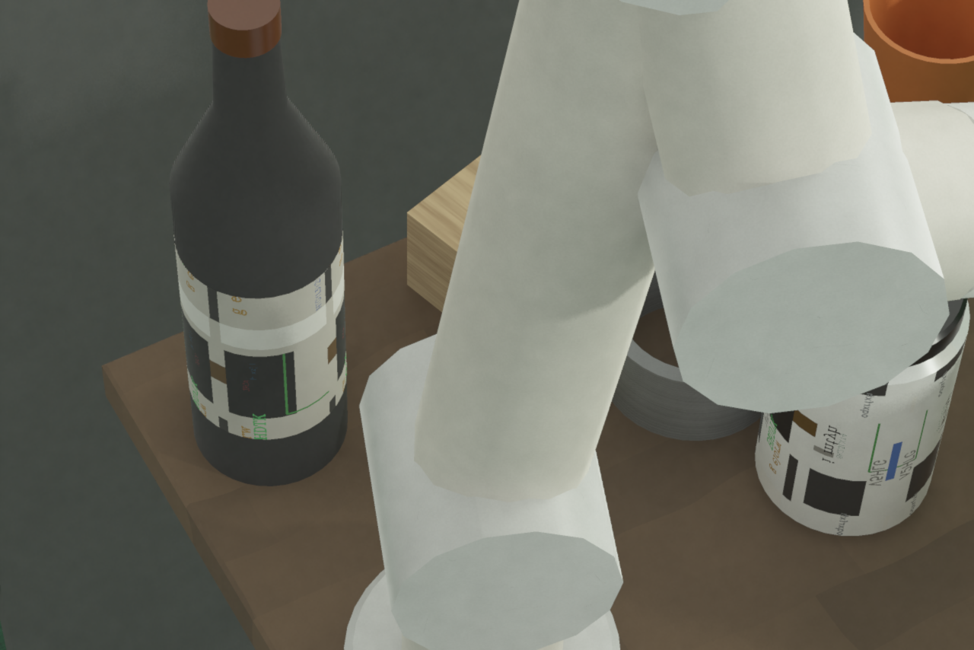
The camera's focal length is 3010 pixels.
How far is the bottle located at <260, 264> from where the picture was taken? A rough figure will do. 4 feet
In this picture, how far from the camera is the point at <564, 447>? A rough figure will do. 4 feet
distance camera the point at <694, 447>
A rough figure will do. 5 feet
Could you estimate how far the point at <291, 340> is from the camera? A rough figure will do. 4 feet
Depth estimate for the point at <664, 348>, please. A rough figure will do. 5 feet
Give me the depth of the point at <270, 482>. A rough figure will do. 5 feet
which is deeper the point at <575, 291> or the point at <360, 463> The point at <360, 463>
